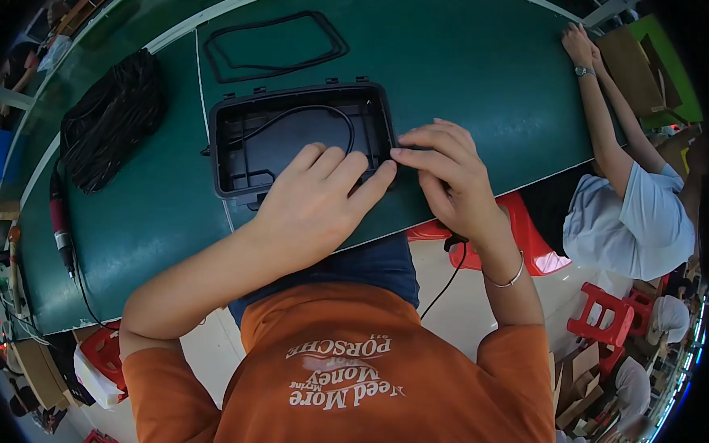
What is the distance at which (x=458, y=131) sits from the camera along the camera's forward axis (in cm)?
22.2

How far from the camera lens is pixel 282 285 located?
427 millimetres

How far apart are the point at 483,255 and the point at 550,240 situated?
48.3 cm

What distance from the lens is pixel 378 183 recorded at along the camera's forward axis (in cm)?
20.7

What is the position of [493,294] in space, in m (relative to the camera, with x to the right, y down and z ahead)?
(0.195, 0.099, 0.295)

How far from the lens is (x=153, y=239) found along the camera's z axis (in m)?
0.255

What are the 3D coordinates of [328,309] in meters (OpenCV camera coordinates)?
(-0.036, 0.122, 0.328)

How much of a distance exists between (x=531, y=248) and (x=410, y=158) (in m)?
0.626

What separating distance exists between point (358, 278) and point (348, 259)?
4.2 cm

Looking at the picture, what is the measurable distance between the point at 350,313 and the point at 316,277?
5.23 inches

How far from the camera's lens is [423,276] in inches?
41.81

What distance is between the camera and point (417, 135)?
0.221m

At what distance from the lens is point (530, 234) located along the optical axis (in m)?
0.592

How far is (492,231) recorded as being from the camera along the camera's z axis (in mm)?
228

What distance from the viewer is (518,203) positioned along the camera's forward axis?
0.620 m

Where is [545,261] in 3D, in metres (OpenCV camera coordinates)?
(0.621, 0.122, 0.614)
